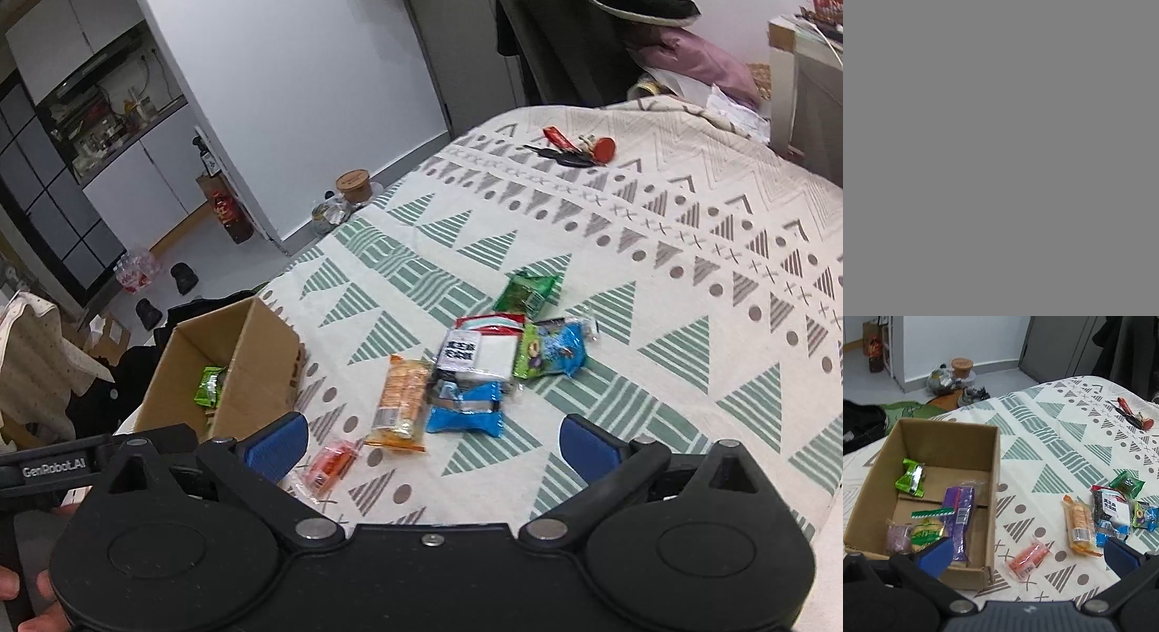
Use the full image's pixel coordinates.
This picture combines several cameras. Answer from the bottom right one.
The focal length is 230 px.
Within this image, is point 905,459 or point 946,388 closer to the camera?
point 905,459

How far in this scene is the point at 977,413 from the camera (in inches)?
18.93

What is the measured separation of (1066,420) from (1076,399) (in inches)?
4.56

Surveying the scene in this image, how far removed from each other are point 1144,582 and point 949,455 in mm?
328

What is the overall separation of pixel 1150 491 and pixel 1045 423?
274 millimetres

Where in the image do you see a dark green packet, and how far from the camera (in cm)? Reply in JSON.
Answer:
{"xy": [1127, 482], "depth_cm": 38.5}

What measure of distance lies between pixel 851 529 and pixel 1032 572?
22.7 cm

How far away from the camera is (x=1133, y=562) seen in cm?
8.9

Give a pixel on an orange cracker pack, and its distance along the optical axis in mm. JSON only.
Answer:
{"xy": [1080, 525], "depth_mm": 304}

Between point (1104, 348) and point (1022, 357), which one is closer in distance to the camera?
point (1104, 348)

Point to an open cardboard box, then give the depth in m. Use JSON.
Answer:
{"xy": [877, 490], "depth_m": 0.265}

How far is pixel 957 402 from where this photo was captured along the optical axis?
4.051 feet

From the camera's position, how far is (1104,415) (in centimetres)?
55.8

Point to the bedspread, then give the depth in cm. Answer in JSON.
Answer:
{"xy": [1048, 438], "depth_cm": 46.5}

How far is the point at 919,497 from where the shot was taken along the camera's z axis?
33.1 centimetres

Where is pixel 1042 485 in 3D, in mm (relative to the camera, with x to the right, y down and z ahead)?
(69, 19, 381)

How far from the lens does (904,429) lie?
1.063 ft

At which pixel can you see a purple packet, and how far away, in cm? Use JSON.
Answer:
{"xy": [959, 522], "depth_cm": 28.1}

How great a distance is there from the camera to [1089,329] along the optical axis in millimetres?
1121

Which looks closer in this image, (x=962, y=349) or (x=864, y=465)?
(x=864, y=465)

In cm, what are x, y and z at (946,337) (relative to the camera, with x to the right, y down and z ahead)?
(-34.9, -81.8, 119.5)

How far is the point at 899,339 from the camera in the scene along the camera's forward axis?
107.4 cm

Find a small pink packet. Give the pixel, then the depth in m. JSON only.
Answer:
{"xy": [1029, 556], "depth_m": 0.296}
